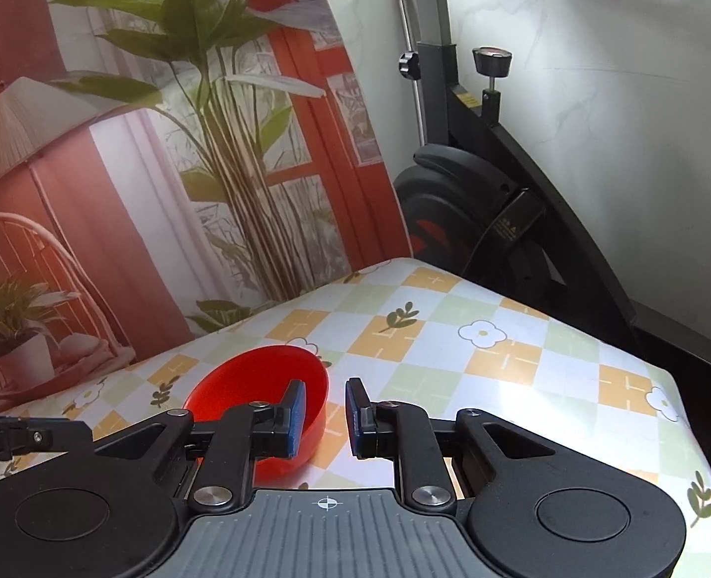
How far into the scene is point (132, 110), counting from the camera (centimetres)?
40.0 centimetres.

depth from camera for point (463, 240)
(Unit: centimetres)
62.7 centimetres.

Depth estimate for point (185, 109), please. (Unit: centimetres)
43.4 centimetres.

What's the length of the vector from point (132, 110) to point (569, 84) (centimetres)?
75.0 centimetres.

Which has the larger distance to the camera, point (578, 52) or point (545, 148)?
Point (545, 148).

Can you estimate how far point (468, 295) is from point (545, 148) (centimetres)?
52.5 centimetres.

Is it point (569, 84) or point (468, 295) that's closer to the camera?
Point (468, 295).

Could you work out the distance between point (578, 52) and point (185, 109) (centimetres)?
67.9 centimetres.

